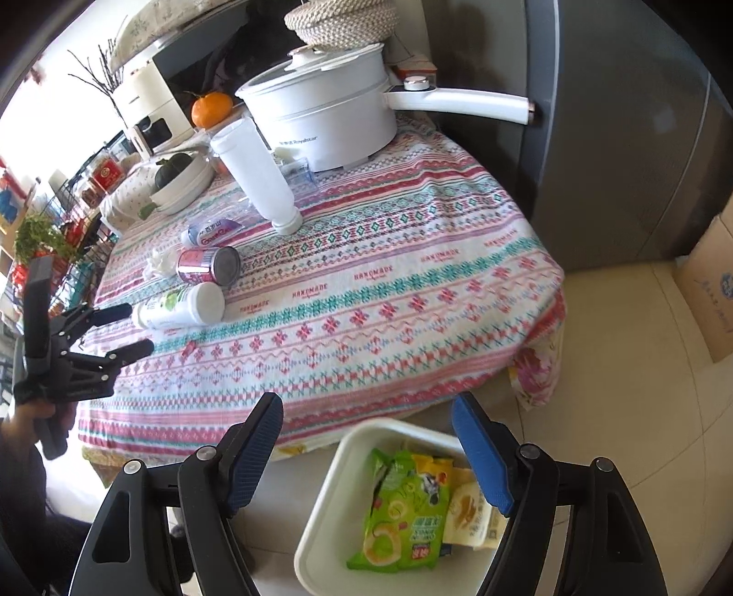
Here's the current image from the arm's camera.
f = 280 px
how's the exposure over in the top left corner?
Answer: It's very bright and washed out there.
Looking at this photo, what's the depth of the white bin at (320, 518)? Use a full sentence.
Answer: The distance between the lens and the white bin at (320, 518) is 22.6 cm.
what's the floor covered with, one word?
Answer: Tiles
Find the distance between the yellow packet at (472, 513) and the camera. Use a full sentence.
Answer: Relative to the camera, the yellow packet at (472, 513) sits at a depth of 27.3 cm.
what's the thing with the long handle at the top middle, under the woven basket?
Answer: It's a white cooking pot with a lid.
